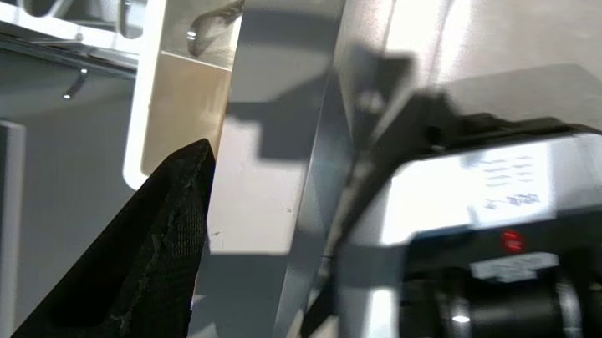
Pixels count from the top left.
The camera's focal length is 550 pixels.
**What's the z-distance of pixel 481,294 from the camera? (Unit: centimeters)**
approx. 67 cm

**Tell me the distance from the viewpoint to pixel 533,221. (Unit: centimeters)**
approx. 64 cm

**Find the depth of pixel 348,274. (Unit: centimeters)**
approx. 71 cm

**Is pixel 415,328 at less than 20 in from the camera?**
no

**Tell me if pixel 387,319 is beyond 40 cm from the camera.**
yes

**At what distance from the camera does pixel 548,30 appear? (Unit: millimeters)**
approx. 798 mm

